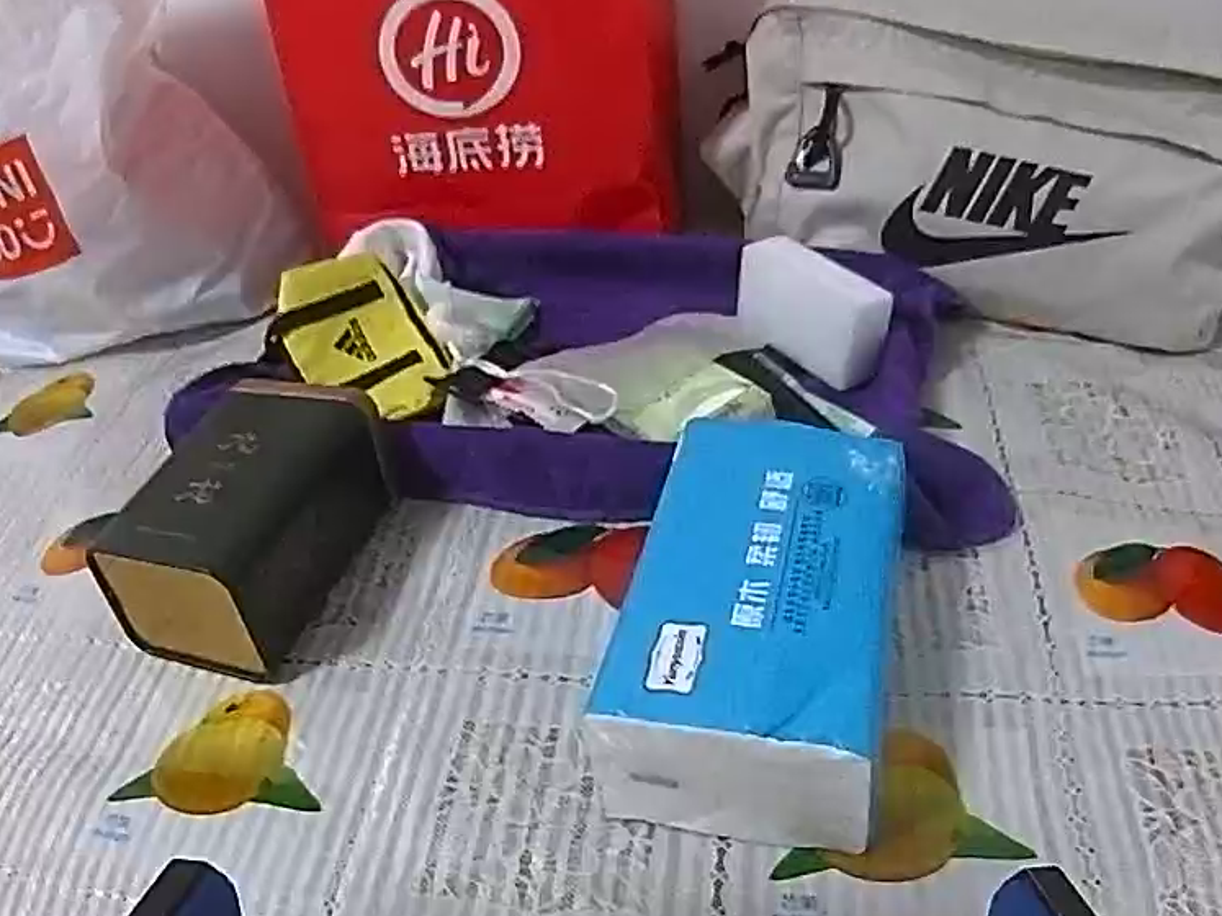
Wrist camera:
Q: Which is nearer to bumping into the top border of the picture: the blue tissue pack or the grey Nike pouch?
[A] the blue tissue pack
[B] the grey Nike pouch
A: B
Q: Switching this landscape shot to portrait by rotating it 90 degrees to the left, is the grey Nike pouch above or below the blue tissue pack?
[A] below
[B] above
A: B
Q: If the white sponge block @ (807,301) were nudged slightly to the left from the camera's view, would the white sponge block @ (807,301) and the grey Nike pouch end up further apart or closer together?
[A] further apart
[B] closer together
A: A
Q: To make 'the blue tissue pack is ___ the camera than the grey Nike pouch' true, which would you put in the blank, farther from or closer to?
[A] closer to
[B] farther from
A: A
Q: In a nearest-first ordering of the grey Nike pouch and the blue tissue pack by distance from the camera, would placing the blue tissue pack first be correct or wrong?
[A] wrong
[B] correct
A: B
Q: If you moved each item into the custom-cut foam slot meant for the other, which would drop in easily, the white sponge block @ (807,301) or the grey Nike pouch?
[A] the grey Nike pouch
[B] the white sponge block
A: B
